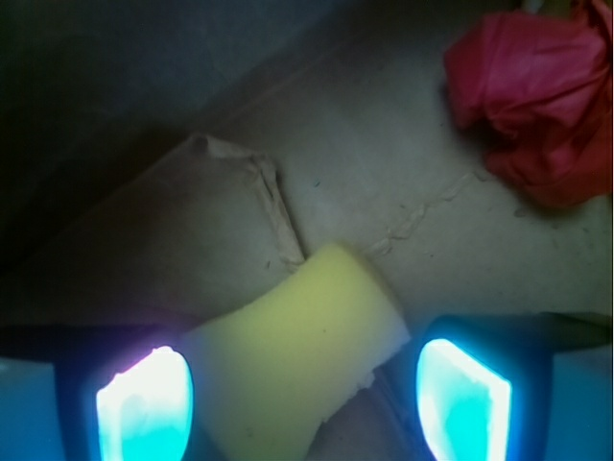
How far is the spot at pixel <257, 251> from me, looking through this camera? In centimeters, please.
9.1
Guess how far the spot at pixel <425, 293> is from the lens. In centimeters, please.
8.8
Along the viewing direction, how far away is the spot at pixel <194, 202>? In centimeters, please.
9.3
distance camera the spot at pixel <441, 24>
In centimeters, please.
8.9
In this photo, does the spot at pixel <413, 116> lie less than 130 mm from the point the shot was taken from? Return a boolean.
True
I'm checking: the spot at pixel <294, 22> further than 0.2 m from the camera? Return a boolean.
False
